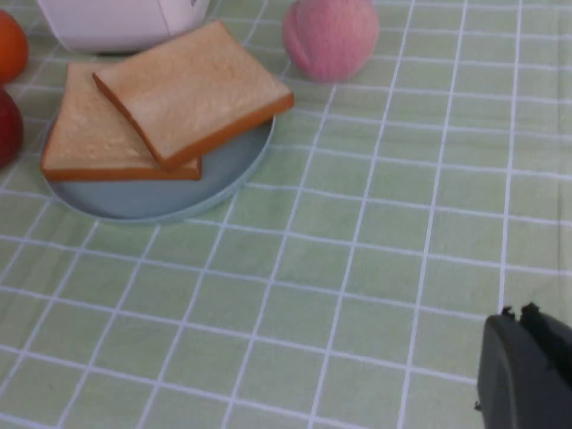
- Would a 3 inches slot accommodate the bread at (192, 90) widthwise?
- Nope
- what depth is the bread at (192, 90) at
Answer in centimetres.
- Estimated at 42.2 centimetres.
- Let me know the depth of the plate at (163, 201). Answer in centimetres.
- 41.4 centimetres or so.
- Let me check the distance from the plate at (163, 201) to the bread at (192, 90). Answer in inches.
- I get 3.5 inches.
